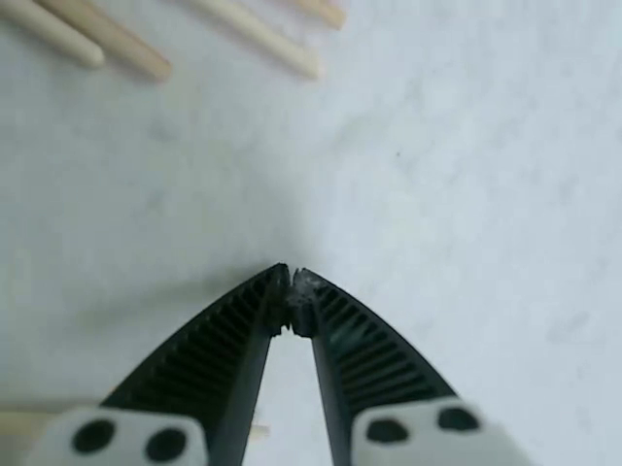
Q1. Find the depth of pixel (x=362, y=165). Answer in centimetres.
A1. It's 14.5 cm away.

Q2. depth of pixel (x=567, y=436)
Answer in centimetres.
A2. Roughly 19.6 cm from the viewpoint.

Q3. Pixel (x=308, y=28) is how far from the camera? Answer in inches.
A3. It's 5.2 in away.

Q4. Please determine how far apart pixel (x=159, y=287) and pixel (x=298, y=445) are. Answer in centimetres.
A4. About 7.8 cm, straight-line.

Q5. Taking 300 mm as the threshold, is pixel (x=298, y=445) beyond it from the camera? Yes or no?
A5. no

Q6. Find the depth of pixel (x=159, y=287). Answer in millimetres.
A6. 136 mm.

